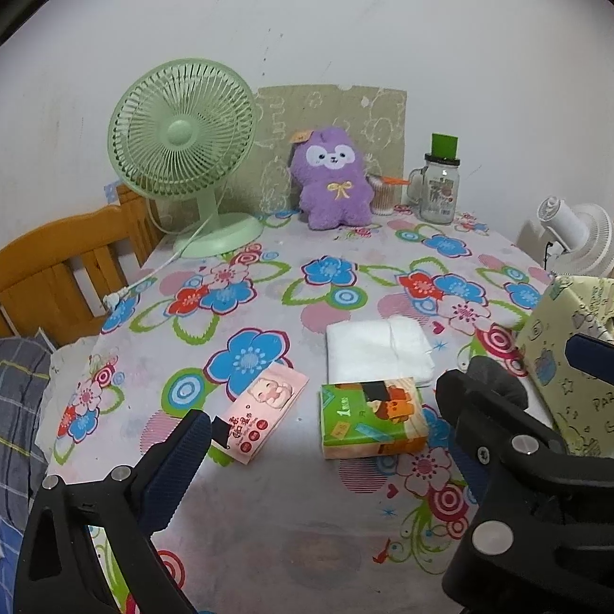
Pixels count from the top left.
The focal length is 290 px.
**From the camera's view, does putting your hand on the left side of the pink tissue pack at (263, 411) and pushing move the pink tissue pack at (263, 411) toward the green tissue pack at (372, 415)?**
yes

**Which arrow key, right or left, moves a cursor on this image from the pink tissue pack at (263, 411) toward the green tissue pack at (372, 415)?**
right

